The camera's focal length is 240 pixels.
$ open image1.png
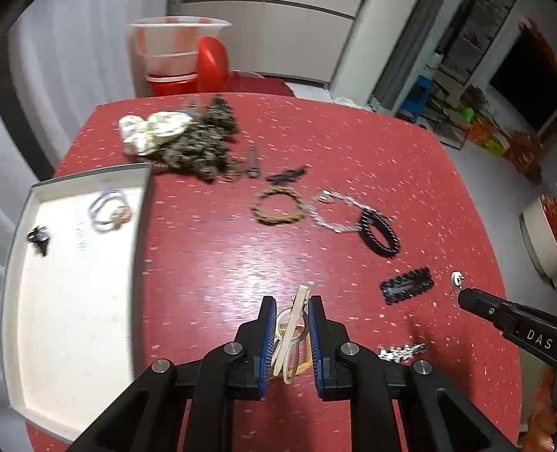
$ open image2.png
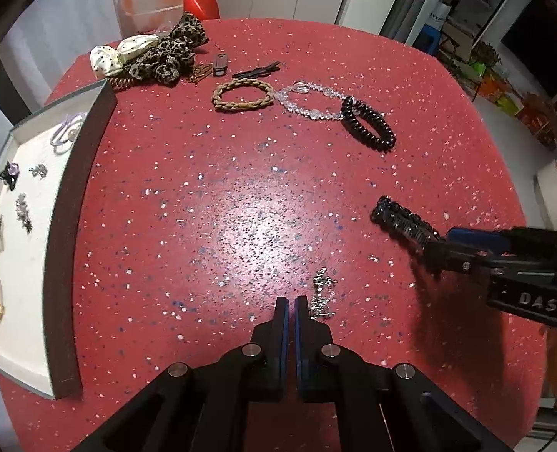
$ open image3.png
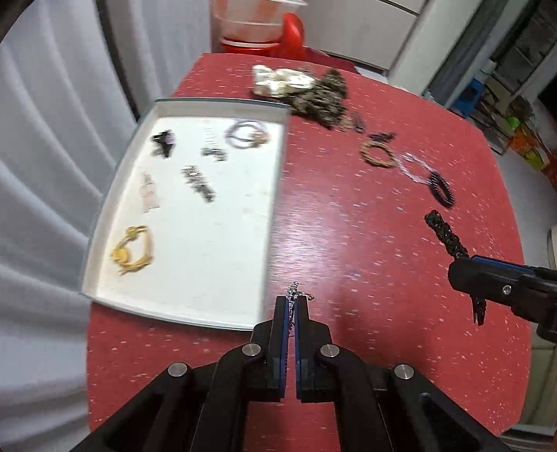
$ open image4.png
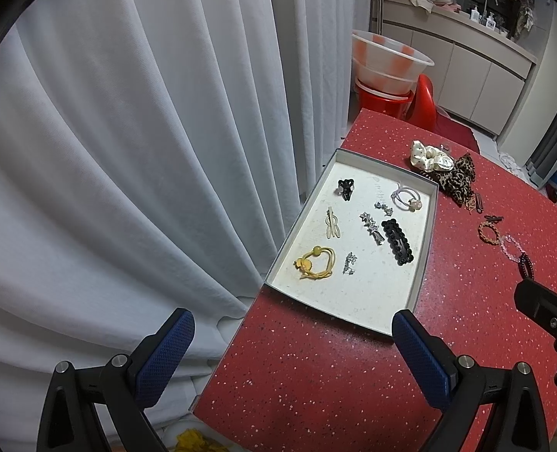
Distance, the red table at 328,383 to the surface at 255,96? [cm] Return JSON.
{"answer_cm": 49.1}

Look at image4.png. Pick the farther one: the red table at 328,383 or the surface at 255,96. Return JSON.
{"answer": "surface at 255,96"}

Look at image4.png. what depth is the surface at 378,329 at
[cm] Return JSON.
{"answer_cm": 29.2}

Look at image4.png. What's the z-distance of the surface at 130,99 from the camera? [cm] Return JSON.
{"answer_cm": 22.0}

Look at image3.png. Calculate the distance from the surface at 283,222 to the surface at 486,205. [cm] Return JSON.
{"answer_cm": 41.5}

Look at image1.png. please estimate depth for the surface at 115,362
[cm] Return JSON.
{"answer_cm": 15.3}

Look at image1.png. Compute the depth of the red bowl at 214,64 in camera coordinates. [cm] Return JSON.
{"answer_cm": 58.0}

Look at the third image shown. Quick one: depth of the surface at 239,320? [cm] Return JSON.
{"answer_cm": 22.4}

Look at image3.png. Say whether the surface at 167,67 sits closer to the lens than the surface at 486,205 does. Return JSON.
{"answer": false}

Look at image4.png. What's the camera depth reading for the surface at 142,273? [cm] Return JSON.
{"answer_cm": 41.4}

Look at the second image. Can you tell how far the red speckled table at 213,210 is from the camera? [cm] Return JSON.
{"answer_cm": 16.4}

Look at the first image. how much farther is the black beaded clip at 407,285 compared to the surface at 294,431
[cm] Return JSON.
{"answer_cm": 8.7}

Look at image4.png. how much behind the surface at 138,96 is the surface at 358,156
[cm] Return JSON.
{"answer_cm": 20.3}

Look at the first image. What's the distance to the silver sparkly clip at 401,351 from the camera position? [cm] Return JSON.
{"answer_cm": 19.8}

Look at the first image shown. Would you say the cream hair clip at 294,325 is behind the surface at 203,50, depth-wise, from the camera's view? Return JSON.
{"answer": false}

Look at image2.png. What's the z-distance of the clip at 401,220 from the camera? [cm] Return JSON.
{"answer_cm": 16.2}

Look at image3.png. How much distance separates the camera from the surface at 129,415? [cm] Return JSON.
{"answer_cm": 4.1}

